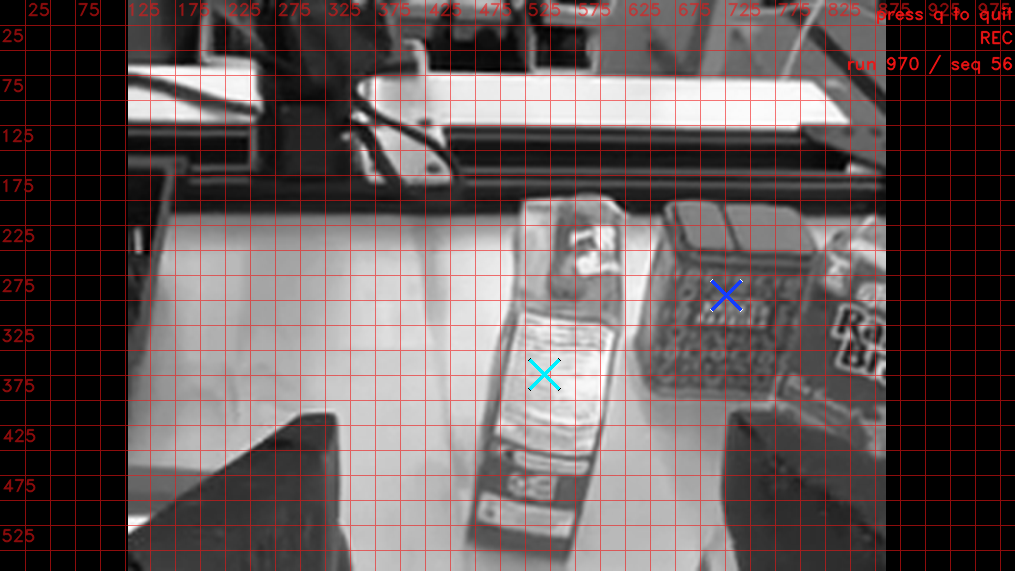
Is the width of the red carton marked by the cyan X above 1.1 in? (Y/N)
Y
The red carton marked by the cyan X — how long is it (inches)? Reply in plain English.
Approximately 5.6 in.
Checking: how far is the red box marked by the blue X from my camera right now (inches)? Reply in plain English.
I'd say 19.2 in.
